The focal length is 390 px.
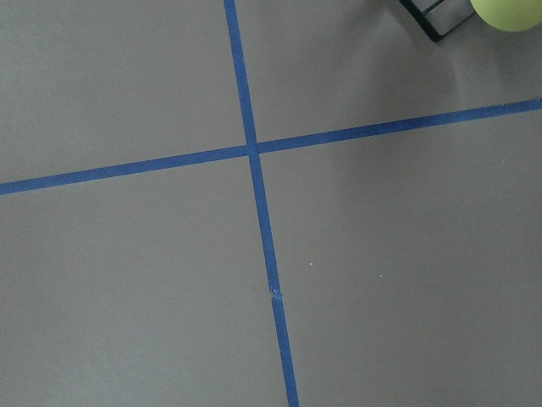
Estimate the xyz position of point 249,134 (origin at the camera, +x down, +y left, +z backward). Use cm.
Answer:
(-6.6, 2.0, -36.3)

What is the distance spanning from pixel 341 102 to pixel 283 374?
0.26 m

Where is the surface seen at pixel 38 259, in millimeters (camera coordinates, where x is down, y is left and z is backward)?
(49, 216, -364)

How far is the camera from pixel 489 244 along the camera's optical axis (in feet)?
1.21

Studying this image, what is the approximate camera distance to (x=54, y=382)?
368 millimetres

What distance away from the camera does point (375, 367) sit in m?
0.37

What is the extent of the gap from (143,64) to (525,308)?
0.42 m

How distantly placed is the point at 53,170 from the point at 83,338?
159 millimetres

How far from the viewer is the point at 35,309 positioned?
14.39 inches

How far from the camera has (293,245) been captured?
14.44 inches

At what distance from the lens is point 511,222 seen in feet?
1.21

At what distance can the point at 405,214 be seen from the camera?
14.46 inches

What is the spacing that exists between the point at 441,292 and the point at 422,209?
81mm

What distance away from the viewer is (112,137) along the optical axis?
361mm

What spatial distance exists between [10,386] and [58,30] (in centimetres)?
33.3

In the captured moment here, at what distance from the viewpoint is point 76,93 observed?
14.16 inches

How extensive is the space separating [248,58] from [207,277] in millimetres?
206

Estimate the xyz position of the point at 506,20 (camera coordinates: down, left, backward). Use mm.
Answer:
(-134, -171, -285)
